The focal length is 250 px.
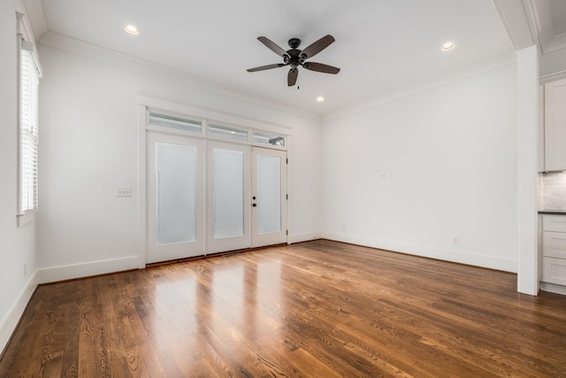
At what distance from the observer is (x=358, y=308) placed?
2.48 metres

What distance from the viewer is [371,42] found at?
331cm

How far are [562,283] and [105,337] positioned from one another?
4557mm

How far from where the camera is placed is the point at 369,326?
215cm

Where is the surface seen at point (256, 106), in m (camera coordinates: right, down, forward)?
(-0.56, -1.71, 5.23)

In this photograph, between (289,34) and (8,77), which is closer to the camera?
(8,77)

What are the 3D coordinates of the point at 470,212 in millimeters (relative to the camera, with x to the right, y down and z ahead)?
(2949, 375, 3955)

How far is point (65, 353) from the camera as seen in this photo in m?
1.81

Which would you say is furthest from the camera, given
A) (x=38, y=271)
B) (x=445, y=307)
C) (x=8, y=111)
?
(x=38, y=271)

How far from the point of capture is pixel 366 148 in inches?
213

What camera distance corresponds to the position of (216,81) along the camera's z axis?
14.8ft

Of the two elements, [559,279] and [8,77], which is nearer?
[8,77]

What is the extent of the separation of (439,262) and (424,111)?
2635mm

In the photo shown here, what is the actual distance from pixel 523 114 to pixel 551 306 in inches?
79.9

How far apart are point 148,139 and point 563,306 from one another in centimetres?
547

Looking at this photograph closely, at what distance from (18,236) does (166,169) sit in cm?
206

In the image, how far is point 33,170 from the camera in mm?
2902

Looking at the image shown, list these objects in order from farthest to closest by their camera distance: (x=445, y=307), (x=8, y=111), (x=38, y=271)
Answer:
1. (x=38, y=271)
2. (x=445, y=307)
3. (x=8, y=111)

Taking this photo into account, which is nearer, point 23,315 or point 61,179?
point 23,315

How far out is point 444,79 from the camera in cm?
423

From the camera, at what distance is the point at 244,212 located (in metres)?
5.04

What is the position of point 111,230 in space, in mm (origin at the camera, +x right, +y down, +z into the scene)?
(-2444, 594, 3600)

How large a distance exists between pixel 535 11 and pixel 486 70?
1395 millimetres
